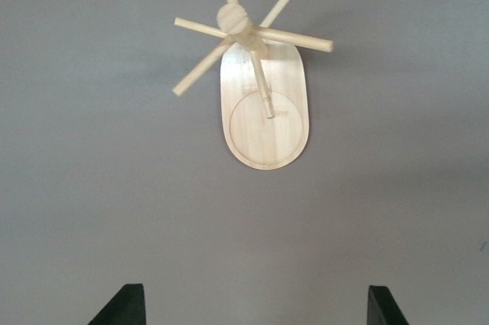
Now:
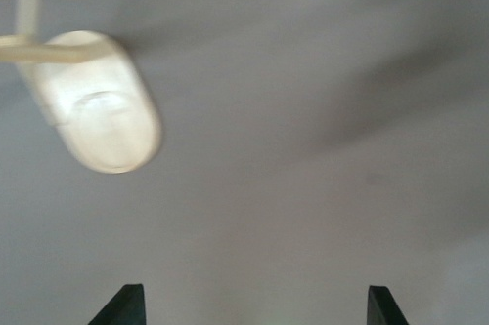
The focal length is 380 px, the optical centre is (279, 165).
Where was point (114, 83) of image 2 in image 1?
[285, 86]
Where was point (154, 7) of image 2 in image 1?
[343, 30]
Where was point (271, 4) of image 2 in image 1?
[447, 60]
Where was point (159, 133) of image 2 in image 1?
[304, 142]
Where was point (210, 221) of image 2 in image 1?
[318, 237]
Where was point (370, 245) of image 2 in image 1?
[454, 306]
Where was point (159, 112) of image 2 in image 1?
[311, 124]
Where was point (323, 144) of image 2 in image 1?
[446, 199]
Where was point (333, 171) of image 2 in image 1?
[447, 227]
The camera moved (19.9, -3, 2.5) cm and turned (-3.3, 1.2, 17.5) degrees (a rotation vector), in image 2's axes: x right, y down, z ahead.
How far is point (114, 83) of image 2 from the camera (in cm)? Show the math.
Match in image 1: (285, 86)
Lens distortion: small
Without the rotation = (285, 86) rotated by (3.3, -1.2, -17.5) degrees = (249, 66)
Shift in x = 249 - 114 = 135 px
Pixels from centre = 249 - 279 = -30 px
Depth = (focal length * move right - pixels from centre * move ahead) / shift = (380 * 19.9 - (-30) * 2.5) / 135 = (7562 - (-75)) / 135 = 7637 / 135 = 56.6 cm
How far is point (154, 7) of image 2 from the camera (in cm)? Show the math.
Match in image 1: (343, 30)
Lens distortion: small
Without the rotation = (343, 30) rotated by (3.3, -1.2, -17.5) degrees = (289, -7)
Shift in x = 289 - 154 = 135 px
Pixels from centre = 289 - 279 = 10 px
Depth = (focal length * move right - pixels from centre * move ahead) / shift = (380 * 19.9 - 10 * 2.5) / 135 = (7562 - 25) / 135 = 7537 / 135 = 55.8 cm
